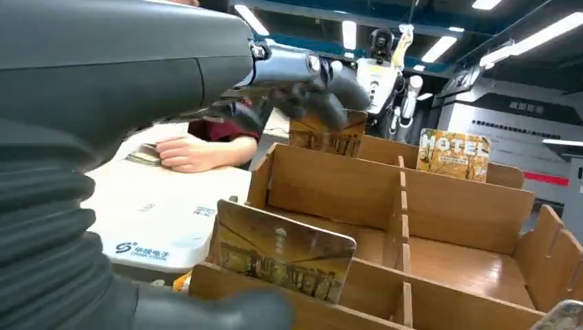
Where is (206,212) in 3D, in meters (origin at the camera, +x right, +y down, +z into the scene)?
(-0.083, 0.046, 0.295)

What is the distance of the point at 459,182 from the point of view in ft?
0.628

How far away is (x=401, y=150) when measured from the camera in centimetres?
22.7

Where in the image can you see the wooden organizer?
(385, 288)

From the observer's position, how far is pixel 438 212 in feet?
0.651

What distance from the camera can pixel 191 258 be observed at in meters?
0.208

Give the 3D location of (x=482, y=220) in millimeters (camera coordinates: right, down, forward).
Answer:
(126, 35, 194)

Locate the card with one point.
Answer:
(283, 251)

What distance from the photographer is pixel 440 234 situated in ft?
0.661

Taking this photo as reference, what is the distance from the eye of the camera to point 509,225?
0.191 metres

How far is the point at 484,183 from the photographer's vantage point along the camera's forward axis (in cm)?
19.8

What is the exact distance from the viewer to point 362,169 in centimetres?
20.1
